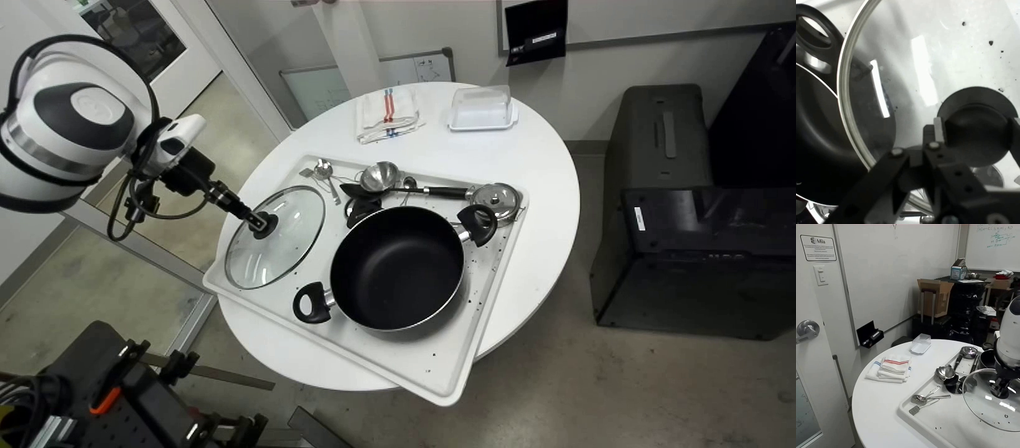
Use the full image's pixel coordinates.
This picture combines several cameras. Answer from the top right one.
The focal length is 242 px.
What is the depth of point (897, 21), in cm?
32.2
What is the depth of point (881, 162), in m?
0.112
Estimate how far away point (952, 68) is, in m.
0.312
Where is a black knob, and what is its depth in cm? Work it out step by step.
Position in the image: (979, 115)
Edges: (969, 87), (992, 164)
Size in pixels = √((992 − 969)² + (164 − 87)²) = 80 px
True size ≈ 5.5 cm
Distance = focal length × true size ÷ size in pixels = 242 × 5.5 ÷ 80 = 16.6 cm
